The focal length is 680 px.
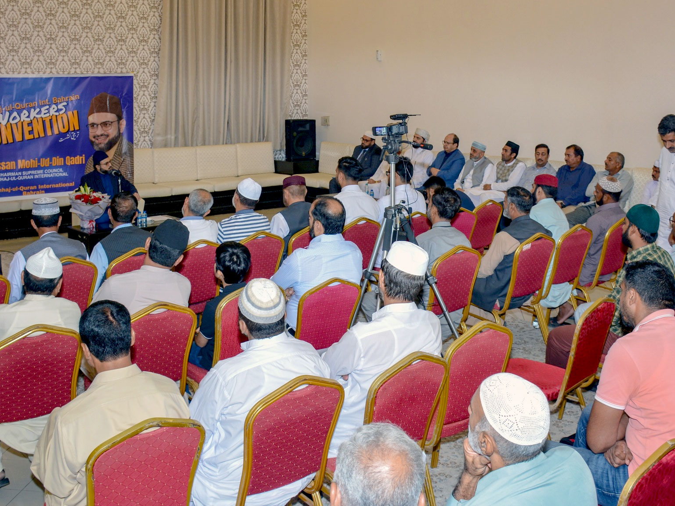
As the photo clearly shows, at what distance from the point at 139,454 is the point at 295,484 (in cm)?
66

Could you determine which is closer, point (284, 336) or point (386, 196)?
point (284, 336)

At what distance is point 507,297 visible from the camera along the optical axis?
13.5ft

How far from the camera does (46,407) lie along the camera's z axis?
8.89 ft

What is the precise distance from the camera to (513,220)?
456 cm

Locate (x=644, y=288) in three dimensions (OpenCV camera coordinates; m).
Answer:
(1.07, 0.12, 2.36)

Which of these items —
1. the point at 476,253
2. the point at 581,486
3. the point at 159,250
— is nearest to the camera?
the point at 581,486

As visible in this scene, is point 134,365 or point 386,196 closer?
point 134,365

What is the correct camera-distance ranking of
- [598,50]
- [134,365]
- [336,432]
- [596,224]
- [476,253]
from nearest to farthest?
1. [134,365]
2. [336,432]
3. [476,253]
4. [596,224]
5. [598,50]

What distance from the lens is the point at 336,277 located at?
341 cm

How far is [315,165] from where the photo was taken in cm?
1071

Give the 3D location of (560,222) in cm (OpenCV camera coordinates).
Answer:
(170, -23, 516)

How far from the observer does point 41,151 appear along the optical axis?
8073 millimetres

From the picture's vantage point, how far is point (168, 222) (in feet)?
11.0

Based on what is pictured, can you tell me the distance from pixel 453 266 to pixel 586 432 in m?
1.49

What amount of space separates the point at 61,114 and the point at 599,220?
6.28 metres

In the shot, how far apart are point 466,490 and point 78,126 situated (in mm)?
7714

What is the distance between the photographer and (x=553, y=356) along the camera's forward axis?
3.60 m

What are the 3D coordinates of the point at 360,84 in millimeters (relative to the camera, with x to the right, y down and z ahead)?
(354, -2587, 10466)

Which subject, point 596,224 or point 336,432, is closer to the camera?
point 336,432

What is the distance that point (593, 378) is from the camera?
320 centimetres

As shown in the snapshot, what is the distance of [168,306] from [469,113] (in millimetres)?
6959

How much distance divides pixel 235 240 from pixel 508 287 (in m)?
1.84
